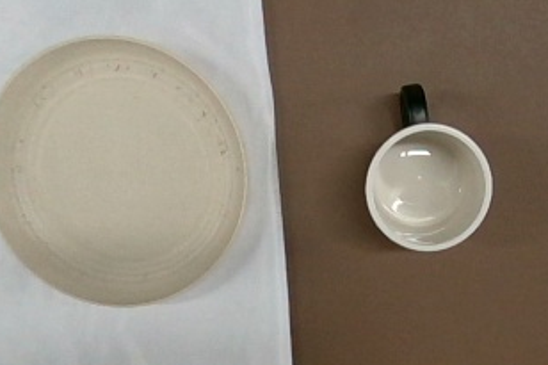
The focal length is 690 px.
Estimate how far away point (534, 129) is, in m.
0.596
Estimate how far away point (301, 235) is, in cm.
62.3
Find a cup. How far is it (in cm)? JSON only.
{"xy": [429, 175], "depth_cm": 60.5}
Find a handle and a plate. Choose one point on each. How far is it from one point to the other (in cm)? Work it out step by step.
Handle: at (413, 100), depth ≈ 55.6 cm
Plate: at (112, 154), depth ≈ 60.5 cm
Gap across the image ≈ 26.1 cm
Depth gap = 60.5 - 55.6 = 4.9 cm
Total distance = √(gap across the image² + depth gap²) = √(26.1² + 4.9²) = 26.6 cm
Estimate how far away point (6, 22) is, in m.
0.585
